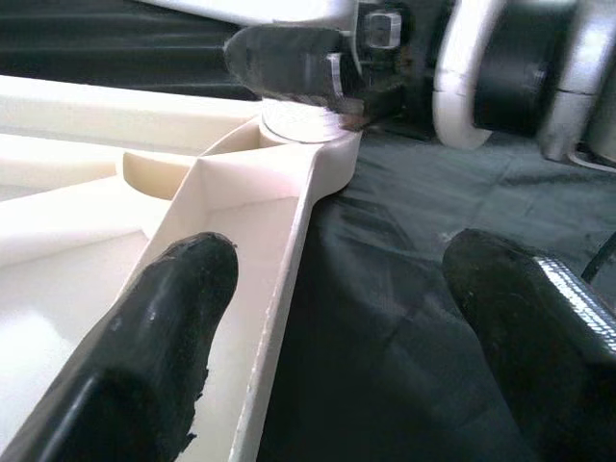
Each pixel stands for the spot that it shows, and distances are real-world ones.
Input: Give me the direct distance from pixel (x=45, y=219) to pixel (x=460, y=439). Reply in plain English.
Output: Around 20.1 cm, point to point.
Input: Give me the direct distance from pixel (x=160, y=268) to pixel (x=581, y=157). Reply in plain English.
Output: Around 12.7 cm, point to point.
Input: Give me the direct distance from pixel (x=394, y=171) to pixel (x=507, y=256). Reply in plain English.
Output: Around 18.7 cm, point to point.
